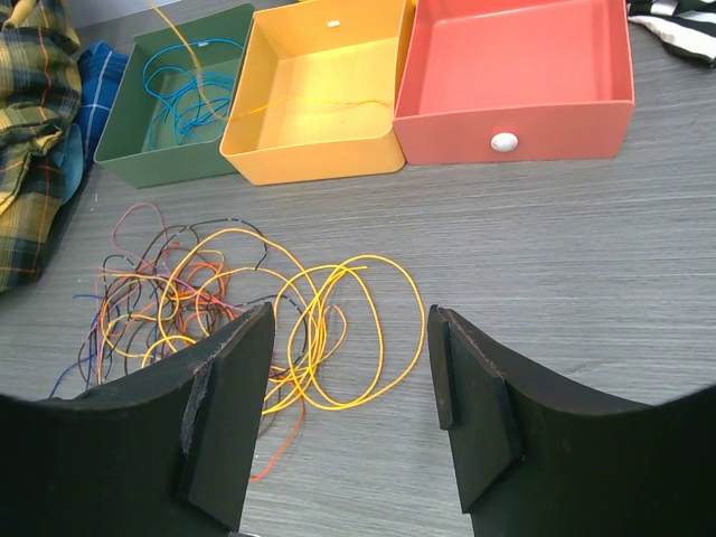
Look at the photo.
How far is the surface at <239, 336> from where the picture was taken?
11.2 centimetres.

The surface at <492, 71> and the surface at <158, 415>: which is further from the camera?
The surface at <492, 71>.

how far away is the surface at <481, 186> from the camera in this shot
39.8 centimetres.

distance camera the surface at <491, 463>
8.7 centimetres.

